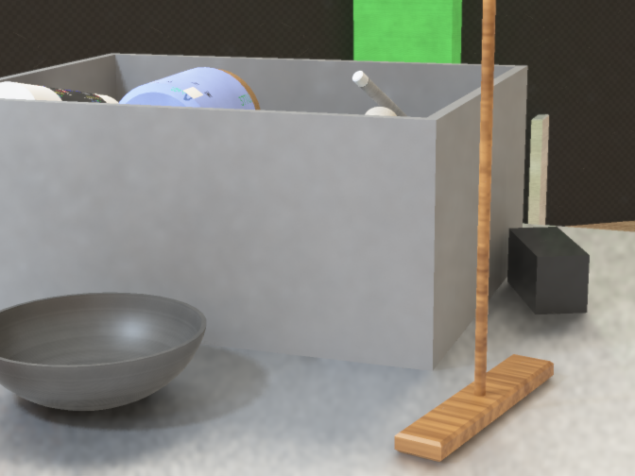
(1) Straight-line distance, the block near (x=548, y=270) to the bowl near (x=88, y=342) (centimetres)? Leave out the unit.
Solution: 34.8
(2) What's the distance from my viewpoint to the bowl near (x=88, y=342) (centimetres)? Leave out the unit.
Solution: 88.0
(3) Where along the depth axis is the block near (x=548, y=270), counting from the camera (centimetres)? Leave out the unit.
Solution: 97.5
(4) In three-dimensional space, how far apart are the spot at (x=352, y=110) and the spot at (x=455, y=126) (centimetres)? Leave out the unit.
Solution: 28.6
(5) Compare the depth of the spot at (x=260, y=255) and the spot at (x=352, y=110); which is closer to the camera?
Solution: spot at (x=260, y=255)
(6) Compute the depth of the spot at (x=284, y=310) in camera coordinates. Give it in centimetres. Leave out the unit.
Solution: 89.2
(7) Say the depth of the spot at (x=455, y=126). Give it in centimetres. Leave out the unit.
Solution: 87.4
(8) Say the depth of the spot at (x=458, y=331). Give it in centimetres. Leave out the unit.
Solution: 92.9
